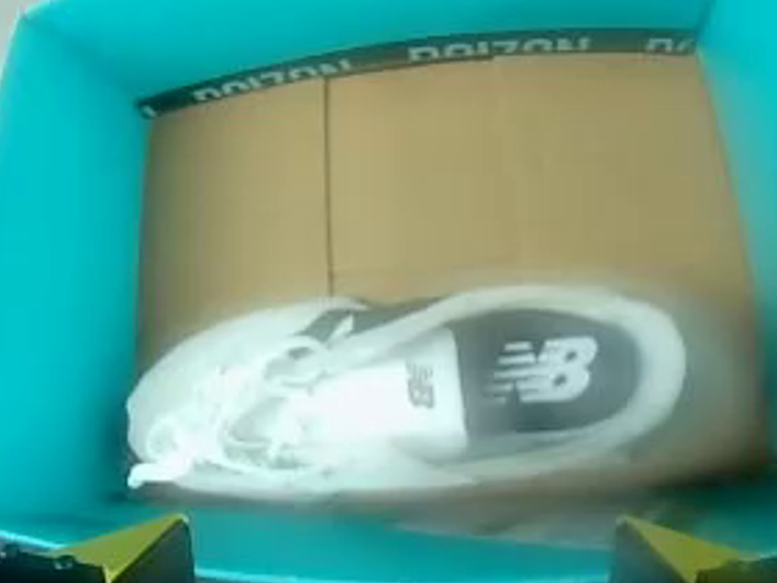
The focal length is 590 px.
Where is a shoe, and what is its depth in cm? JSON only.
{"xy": [320, 398], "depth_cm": 24.5}
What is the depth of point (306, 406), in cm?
24.6
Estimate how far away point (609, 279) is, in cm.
32.0
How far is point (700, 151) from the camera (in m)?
0.319
